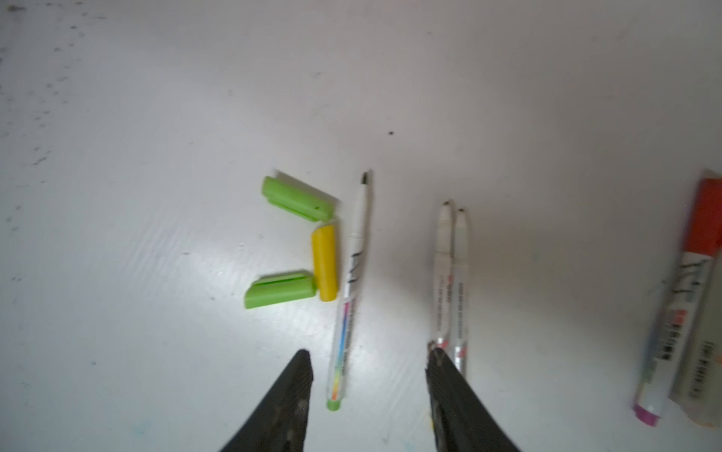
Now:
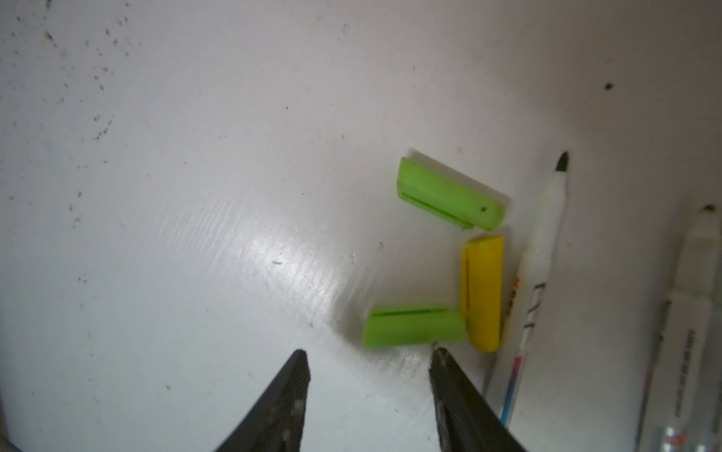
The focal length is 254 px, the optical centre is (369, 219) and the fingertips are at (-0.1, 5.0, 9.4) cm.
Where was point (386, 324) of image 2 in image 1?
[263, 290]
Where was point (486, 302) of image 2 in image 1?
[325, 269]
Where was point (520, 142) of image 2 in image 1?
[342, 165]
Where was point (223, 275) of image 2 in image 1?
[143, 266]
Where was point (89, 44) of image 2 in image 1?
[33, 94]
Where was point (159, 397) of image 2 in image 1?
[85, 373]
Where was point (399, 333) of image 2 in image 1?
[272, 296]
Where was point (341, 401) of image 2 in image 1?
[237, 354]
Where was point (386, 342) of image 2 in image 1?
[264, 303]
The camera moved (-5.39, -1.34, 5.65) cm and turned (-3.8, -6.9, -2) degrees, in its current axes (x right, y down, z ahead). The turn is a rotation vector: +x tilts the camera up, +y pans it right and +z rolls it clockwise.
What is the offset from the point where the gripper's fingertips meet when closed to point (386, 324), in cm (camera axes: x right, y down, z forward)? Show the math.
Same point in image 1: (263, 290)
Lens distortion: small
Without the rotation = (263, 290) rotated by (3.8, 6.9, 2) degrees = (297, 267)
Shift in x = 297 - 386 = -89 px
Pixels from centre = 297 - 369 = -72 px
Depth = (focal length * move right - pixels from centre * move ahead) / shift = (254 * (-5.39) - (-72) * 5.65) / (-89) = (-1369.06 - (-406.8)) / (-89) = -962.26 / (-89) = 10.8 cm
Right of the camera ≈ 0.7 cm
Down from the camera ≈ 4.2 cm
Offset = (right, down, depth) - fingertips = (0.7, 4.2, 10.8) - (-0.1, 5.0, 9.4) = (0.8, -0.8, 1.4) cm
Would the fingertips close on that exact spot? no
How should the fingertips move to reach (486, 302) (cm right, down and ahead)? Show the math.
Same point in image 1: (325, 269)
Lens distortion: small
Without the rotation = (325, 269) rotated by (3.8, 6.9, 2) degrees = (355, 250)
Shift in x = 355 - 486 = -131 px
Pixels from centre = 355 - 369 = -14 px
Depth = (focal length * move right - pixels from centre * move ahead) / shift = (254 * (-5.39) - (-14) * 5.65) / (-131) = (-1369.06 - (-79.1)) / (-131) = -1289.96 / (-131) = 9.8 cm
Right of the camera ≈ 4.5 cm
Down from the camera ≈ 3.0 cm
Offset = (right, down, depth) - fingertips = (4.5, 3.0, 9.8) - (-0.1, 5.0, 9.4) = (4.6, -2.0, 0.4) cm
Would the fingertips close on that exact spot? maybe
